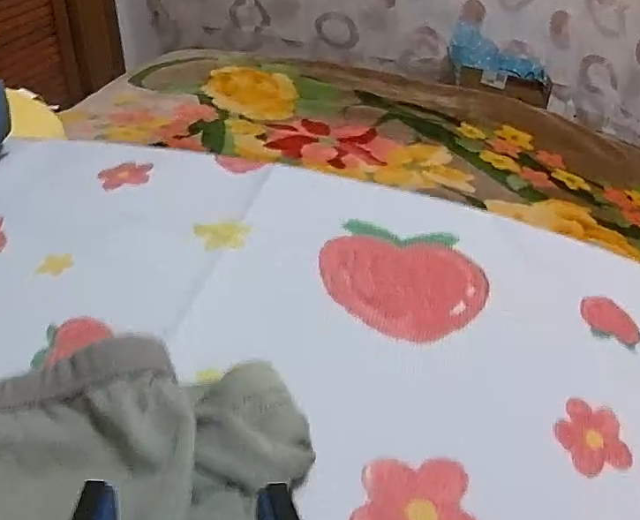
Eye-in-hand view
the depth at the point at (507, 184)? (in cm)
96.7 centimeters
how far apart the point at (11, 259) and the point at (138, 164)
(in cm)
11.8 centimeters
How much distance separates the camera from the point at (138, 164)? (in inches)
14.2 inches
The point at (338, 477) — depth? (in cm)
18.8 centimeters
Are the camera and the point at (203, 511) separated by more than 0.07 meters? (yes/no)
yes
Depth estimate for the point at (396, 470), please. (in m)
0.193 meters
